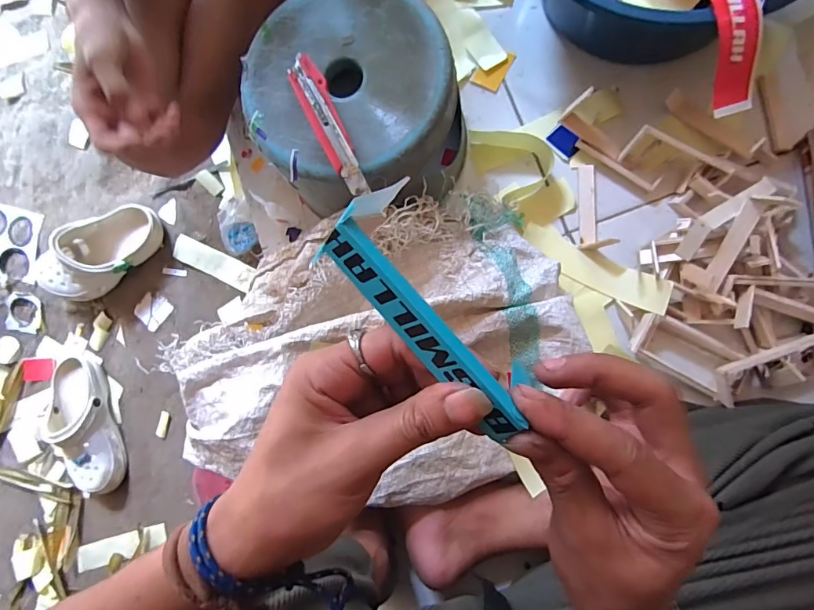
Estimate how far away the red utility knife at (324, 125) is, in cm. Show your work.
Opposite edges: (296, 55), (361, 195)
Actual size parallel to the image plane ~ 15.8 cm
Apparent size = sqrt((361 - 296)**2 + (195 - 55)**2) = 154 px
Focal length ~ 440 px
Distance from the camera = focal length * actual size / apparent size = 440 * 15.8 / 154 = 45.1 cm
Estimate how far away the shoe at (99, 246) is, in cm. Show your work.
Opposite edges: (35, 277), (164, 235)
Actual size parallel to the image plane ~ 23.5 cm
Apparent size = sqrt((164 - 35)**2 + (277 - 235)**2) = 136 px
Distance from the camera = focal length * actual size / apparent size = 440 * 23.5 / 136 = 76.0 cm
